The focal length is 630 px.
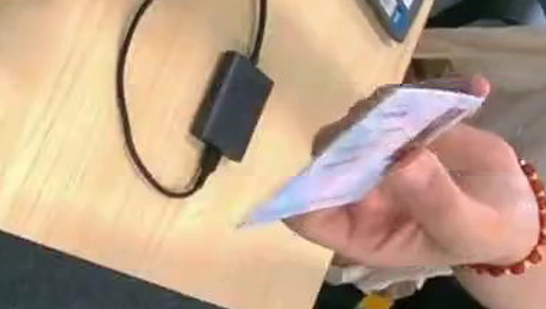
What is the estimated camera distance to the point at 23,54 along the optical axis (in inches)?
14.24

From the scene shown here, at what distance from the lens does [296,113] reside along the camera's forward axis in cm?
57.2

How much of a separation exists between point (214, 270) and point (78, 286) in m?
0.851

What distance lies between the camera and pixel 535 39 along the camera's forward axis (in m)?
0.803

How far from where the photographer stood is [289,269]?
0.595 meters

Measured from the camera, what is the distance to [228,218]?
0.522 metres

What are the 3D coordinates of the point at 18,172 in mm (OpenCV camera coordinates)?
(-157, 10, 367)

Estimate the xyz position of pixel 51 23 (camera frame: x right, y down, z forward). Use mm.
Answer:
(-135, -80, 373)

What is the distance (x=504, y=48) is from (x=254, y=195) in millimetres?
427

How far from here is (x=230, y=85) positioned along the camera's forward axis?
0.483m

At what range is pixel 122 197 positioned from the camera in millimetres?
433

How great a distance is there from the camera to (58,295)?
1.228 m

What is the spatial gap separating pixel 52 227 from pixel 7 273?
84.7 centimetres

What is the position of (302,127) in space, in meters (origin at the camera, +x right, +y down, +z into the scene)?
(0.023, -0.023, 0.581)

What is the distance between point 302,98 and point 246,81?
0.301ft

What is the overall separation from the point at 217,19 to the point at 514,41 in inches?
18.12

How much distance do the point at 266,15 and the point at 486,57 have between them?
16.06 inches

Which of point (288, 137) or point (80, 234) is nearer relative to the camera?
point (80, 234)

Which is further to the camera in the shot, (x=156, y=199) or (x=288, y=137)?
(x=288, y=137)

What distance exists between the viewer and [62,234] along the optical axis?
398 millimetres
